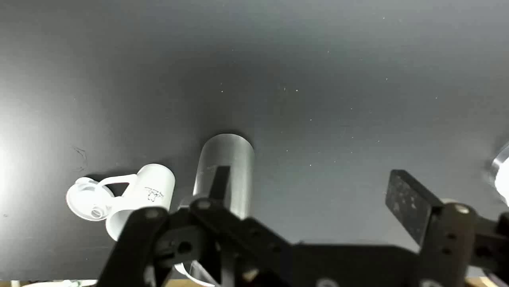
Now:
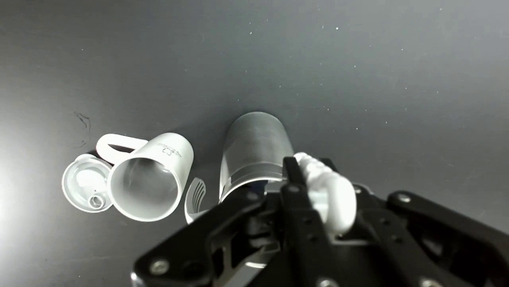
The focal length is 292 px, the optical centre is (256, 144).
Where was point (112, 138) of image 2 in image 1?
[107, 181]
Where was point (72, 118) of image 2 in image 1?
[70, 150]
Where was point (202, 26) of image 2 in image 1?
[179, 84]
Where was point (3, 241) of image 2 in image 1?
[22, 234]
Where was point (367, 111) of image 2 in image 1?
[319, 151]
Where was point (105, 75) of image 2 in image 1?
[96, 120]
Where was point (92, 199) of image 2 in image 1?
[92, 211]
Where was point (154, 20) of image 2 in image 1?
[136, 78]
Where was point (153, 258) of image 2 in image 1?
on the gripper
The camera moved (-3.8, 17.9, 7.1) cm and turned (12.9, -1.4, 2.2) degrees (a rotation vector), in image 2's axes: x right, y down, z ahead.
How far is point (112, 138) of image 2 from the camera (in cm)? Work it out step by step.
Match in image 1: (107, 181)
Lens distortion: small
With the camera's turn undone = (107, 181) rotated by (-12.9, 1.4, -2.2) degrees = (110, 256)
Parallax in y = 256 - 138 = 118 px
Pixels from centre = 256 - 144 = 112 px
Depth = (focal length · move down - pixels from centre · move ahead) / parallax = (292 · 17.9 - 112 · 7.1) / 118 = (5226.8 - 795.2) / 118 = 4431.6 / 118 = 37.6 cm
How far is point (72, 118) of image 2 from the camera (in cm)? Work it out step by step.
Match in image 1: (70, 150)
Lens distortion: small
With the camera's turn undone = (70, 150) rotated by (-12.9, 1.4, -2.2) degrees = (76, 224)
Parallax in y = 224 - 118 = 106 px
Pixels from centre = 224 - 144 = 80 px
Depth = (focal length · move down - pixels from centre · move ahead) / parallax = (292 · 17.9 - 80 · 7.1) / 106 = (5226.8 - 568) / 106 = 4658.8 / 106 = 44.0 cm
